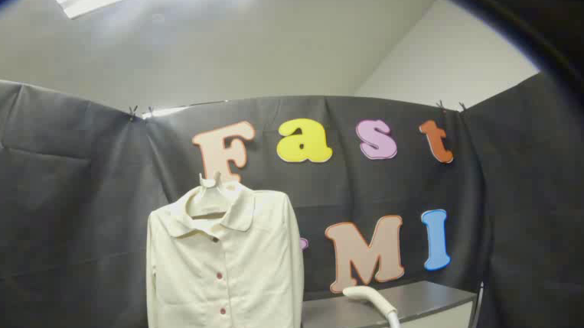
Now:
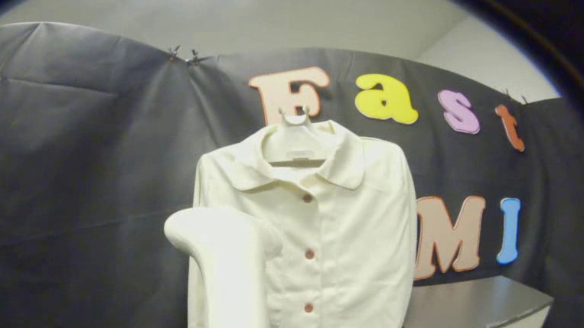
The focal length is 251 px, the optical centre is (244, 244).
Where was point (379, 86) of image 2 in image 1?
[298, 130]
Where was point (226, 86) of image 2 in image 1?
[175, 143]
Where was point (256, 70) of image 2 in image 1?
[200, 127]
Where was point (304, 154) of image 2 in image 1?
[213, 209]
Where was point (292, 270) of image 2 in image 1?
[209, 286]
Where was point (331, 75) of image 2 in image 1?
[257, 127]
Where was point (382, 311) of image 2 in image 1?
[275, 312]
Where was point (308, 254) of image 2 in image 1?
[218, 275]
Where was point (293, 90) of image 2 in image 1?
[226, 145]
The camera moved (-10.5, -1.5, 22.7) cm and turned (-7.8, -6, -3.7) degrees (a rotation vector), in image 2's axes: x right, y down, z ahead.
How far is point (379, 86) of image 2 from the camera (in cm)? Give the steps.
Match in image 1: (298, 130)
Lens distortion: too large to triangulate
Depth ~ 60.4 cm
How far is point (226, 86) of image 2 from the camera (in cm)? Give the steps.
Match in image 1: (175, 143)
Lens distortion: too large to triangulate
Depth ~ 71.3 cm
